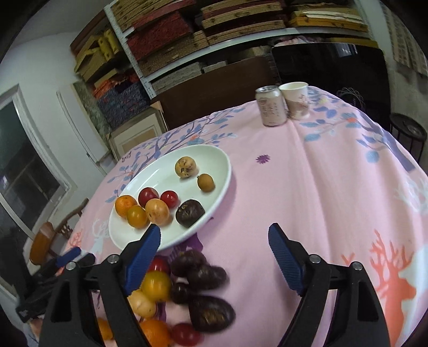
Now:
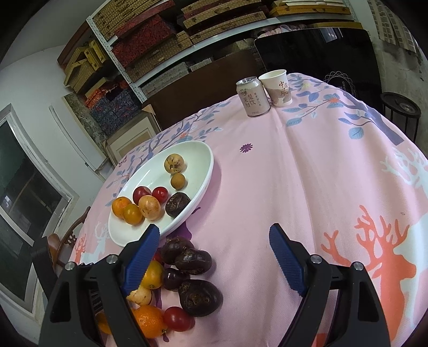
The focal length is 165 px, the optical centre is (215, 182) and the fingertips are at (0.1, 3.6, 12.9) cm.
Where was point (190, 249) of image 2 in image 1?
[206, 264]
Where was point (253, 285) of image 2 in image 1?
[268, 303]
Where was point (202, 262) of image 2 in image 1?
[217, 278]
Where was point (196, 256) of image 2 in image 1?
[212, 273]
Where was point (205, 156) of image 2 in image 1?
[221, 163]
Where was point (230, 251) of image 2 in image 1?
[245, 267]
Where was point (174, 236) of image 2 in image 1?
[185, 246]
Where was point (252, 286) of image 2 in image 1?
[266, 304]
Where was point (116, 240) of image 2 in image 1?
[116, 242]
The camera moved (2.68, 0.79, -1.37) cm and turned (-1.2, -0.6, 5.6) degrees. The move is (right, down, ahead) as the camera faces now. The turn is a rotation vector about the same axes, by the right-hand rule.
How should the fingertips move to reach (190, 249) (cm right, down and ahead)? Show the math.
In image 1: (206, 264)
Lens distortion: small
Corrected for the turn = (206, 264) rotated by (1.2, 0.6, -5.6) degrees = (216, 260)
Shift in x = 216 - 190 = 26 px
Pixels from centre = 216 - 215 = 1 px
Depth = (focal length * move right - pixels from centre * move ahead) / shift = (165 * 2.68 - 1 * (-1.37)) / 26 = (442.2 - (-1.37)) / 26 = 443.57 / 26 = 17.1 cm
Right of the camera ≈ -2.7 cm
Down from the camera ≈ 7.4 cm
From the fingertips = (right, down, depth) - fingertips = (-2.7, 7.4, 17.1) - (0.1, 3.6, 12.9) = (-2.8, 3.8, 4.2) cm
Would closing now pinch that exact spot? no
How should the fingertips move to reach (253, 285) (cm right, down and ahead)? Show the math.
In image 1: (268, 303)
Lens distortion: too large to triangulate
Depth ≈ 13.8 cm
Right of the camera ≈ 3.9 cm
Down from the camera ≈ 10.3 cm
From the fingertips = (right, down, depth) - fingertips = (3.9, 10.3, 13.8) - (0.1, 3.6, 12.9) = (3.8, 6.7, 0.9) cm
Would closing now pinch that exact spot? no
